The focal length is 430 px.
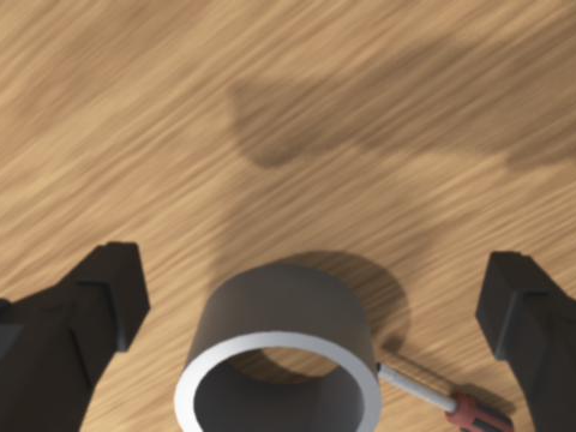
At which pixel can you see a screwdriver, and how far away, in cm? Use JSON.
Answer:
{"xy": [454, 406], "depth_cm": 23.9}

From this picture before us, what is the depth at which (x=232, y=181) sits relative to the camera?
7.70 inches

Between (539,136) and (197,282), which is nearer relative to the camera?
(539,136)

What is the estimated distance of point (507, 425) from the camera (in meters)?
0.243

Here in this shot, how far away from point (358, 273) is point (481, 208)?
0.067 meters

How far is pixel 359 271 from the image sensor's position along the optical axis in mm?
215

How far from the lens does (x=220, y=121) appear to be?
183 mm

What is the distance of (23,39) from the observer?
17.2cm

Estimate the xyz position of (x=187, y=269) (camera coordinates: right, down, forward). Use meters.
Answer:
(-0.049, 0.026, 0.218)

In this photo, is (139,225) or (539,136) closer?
(539,136)

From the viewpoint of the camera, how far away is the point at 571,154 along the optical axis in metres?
0.182

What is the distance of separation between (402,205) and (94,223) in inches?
5.64

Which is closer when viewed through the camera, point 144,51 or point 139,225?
point 144,51

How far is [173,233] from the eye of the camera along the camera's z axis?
8.24 inches

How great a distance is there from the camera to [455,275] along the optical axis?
8.40 inches

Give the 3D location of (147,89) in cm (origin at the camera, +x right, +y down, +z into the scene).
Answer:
(-5.6, -5.1, 17.9)

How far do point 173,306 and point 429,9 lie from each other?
18.2 centimetres

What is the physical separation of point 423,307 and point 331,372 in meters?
0.065
